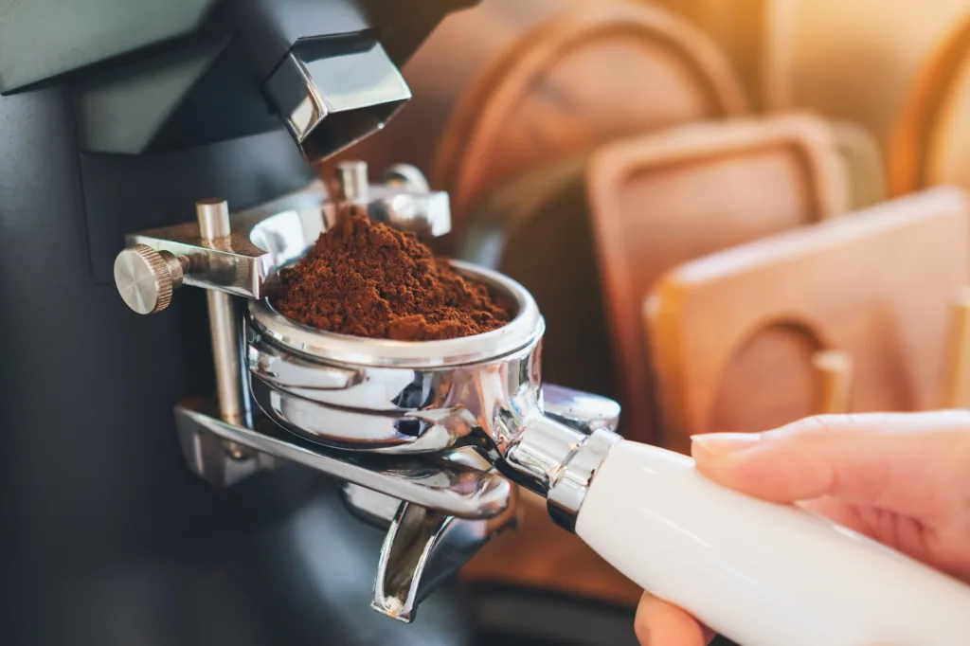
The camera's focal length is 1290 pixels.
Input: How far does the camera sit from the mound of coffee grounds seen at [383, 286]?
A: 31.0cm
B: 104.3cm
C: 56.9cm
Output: A
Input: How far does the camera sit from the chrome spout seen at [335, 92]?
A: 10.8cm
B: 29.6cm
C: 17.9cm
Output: B
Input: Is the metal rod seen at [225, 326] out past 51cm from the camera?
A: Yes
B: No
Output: B
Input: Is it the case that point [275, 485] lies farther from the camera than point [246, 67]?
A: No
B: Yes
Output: B
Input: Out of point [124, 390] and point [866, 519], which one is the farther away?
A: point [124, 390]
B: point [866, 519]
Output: B
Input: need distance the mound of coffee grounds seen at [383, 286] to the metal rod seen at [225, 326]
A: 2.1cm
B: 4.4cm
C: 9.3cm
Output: B
